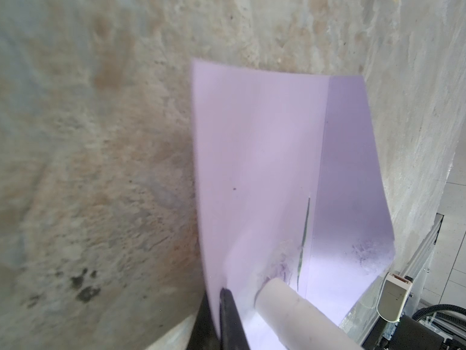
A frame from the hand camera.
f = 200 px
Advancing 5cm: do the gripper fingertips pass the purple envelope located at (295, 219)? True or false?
True

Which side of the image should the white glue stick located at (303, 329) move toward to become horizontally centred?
left

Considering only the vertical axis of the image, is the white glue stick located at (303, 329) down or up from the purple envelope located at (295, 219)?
down

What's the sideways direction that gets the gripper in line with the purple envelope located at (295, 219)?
right

